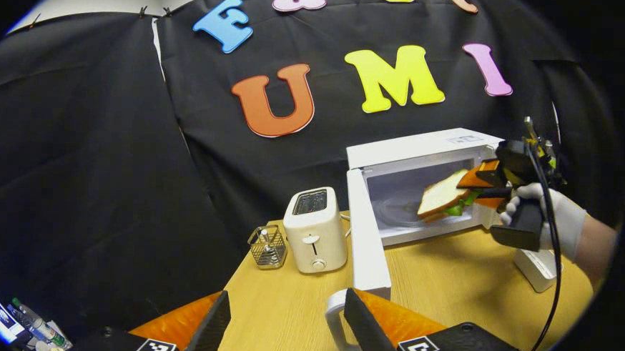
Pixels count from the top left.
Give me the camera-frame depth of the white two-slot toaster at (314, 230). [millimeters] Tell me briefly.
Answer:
Looks like 452mm.
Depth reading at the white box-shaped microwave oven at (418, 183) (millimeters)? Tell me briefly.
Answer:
Roughly 618mm.
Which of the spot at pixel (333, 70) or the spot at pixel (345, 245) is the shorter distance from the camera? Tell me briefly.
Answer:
The spot at pixel (345, 245), it seems.
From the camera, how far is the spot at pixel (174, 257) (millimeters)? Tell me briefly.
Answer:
That's 649mm.
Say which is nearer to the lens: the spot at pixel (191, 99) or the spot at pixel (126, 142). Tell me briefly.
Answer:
Going with the spot at pixel (126, 142).
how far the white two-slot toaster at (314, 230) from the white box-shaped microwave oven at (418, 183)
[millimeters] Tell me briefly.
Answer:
They're about 365mm apart.
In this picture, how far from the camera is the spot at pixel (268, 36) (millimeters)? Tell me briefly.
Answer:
Roughly 742mm from the viewpoint.
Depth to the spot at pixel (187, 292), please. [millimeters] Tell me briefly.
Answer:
Around 655mm.
